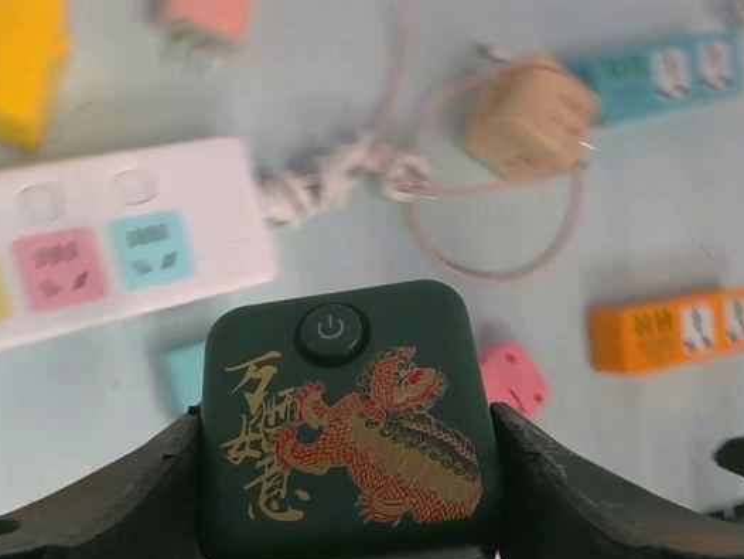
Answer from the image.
To crop this photo so the beige cube socket @ <536, 113> stays in but the teal power strip @ <657, 78> is cut off, which side should I trim from, right or left? -> Right.
Using clock directions with 12 straight ahead, is the beige cube socket @ <536, 113> nearer 9 o'clock or 3 o'clock for someone behind the camera facing the same way? -> 3 o'clock.
Does the right half of the photo contain more or less of the teal power strip @ <657, 78> than the left half? -> More.
